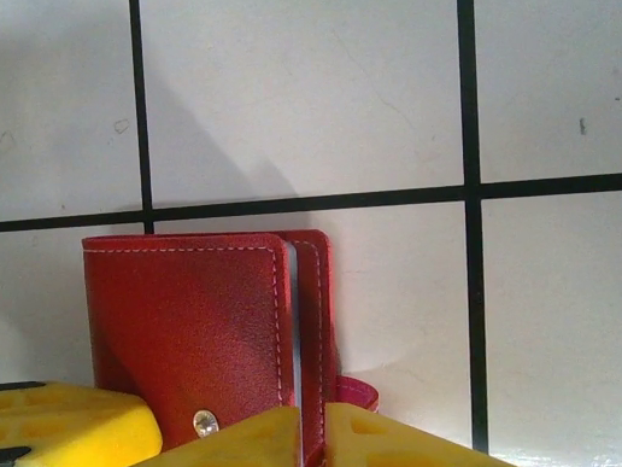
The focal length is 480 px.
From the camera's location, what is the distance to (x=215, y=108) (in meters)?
0.14

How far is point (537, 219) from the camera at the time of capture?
0.380 feet

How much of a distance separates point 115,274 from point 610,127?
0.13 m

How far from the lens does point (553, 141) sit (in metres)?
0.11

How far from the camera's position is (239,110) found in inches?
5.59

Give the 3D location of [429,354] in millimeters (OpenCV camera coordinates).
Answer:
(31, 32, 125)

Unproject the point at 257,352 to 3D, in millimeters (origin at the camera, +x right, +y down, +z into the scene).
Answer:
(-14, 30, 120)

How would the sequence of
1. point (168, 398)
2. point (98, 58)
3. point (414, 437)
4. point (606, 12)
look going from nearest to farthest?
1. point (414, 437)
2. point (606, 12)
3. point (168, 398)
4. point (98, 58)

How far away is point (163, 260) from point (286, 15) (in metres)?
0.08

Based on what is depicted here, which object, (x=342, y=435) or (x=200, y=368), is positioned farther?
(x=200, y=368)

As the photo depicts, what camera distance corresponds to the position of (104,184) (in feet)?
0.52

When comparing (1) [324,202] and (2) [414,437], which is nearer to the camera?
(2) [414,437]

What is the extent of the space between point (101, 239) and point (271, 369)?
2.53 inches

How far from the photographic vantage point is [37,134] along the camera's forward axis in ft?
0.56

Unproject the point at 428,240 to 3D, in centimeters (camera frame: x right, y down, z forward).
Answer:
(3.0, 0.2, 12.5)

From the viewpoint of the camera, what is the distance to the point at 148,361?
13.3cm

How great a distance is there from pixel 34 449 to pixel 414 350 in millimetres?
95

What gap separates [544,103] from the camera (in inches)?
4.51

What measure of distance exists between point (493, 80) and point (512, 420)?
8.5cm

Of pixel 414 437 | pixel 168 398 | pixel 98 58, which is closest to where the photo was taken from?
pixel 414 437

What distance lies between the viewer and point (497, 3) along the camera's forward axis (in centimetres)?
11.8

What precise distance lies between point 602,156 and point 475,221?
0.102ft
